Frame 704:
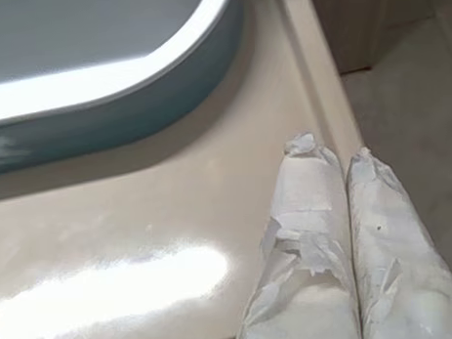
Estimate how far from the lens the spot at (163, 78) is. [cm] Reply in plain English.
From the lens, the spot at (163, 78) is about 36.2 centimetres away.
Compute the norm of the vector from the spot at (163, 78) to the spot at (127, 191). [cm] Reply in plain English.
In the real scene, the spot at (163, 78) and the spot at (127, 191) are separated by 7.1 centimetres, point to point.
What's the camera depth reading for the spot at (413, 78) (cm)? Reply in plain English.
Relative to the camera, the spot at (413, 78) sits at a depth of 140.5 centimetres.
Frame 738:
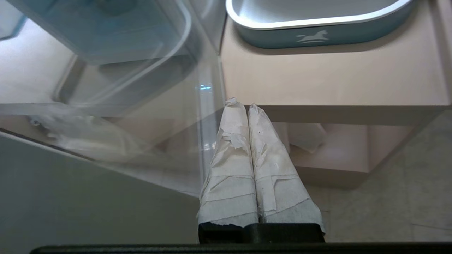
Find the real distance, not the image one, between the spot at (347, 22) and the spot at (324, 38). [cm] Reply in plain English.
Taking depth into account, the spot at (347, 22) and the spot at (324, 38) are 4.6 centimetres apart.
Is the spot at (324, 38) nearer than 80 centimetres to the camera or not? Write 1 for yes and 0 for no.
1
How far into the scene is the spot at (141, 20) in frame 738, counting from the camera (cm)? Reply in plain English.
Seen from the camera, the spot at (141, 20) in frame 738 lies at a depth of 59.8 centimetres.
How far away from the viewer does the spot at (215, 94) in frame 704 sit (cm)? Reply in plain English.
The distance from the camera to the spot at (215, 94) in frame 704 is 40.4 centimetres.
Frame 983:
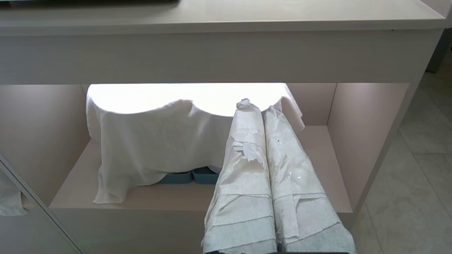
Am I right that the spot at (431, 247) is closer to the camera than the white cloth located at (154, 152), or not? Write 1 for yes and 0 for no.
0
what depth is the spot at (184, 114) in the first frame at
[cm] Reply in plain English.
Measured from the camera, the spot at (184, 114) in the first frame is 39.8 centimetres away.
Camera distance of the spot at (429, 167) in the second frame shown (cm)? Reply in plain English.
Looking through the camera, the spot at (429, 167) in the second frame shown is about 105.0 centimetres away.
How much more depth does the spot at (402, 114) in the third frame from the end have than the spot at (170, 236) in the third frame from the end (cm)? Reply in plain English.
Taking the spot at (170, 236) in the third frame from the end as the reference, the spot at (402, 114) in the third frame from the end is farther away by 100.8 centimetres.
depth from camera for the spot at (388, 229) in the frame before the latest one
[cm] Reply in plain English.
From the lens, the spot at (388, 229) in the frame before the latest one is about 100.1 centimetres away.
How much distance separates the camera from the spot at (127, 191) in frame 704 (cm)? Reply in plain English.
The spot at (127, 191) in frame 704 sits 38.2 centimetres from the camera.
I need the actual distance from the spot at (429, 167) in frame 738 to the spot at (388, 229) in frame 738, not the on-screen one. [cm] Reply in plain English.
In the real scene, the spot at (429, 167) in frame 738 and the spot at (388, 229) in frame 738 are separated by 34.5 centimetres, point to point.
